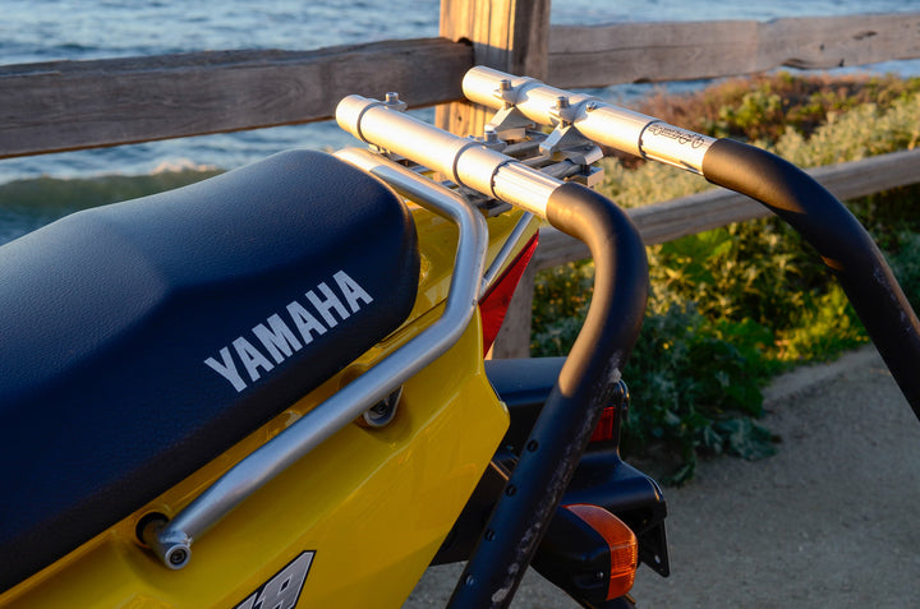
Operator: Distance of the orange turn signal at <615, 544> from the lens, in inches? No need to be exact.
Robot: 54 inches
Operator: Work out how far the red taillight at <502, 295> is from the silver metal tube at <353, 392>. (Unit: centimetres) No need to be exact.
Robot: 31 centimetres
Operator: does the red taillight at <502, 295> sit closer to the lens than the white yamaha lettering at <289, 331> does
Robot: no
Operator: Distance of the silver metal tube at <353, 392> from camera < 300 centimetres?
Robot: yes
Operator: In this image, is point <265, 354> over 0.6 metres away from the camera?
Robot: yes
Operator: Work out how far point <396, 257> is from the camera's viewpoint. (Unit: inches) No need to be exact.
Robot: 48 inches
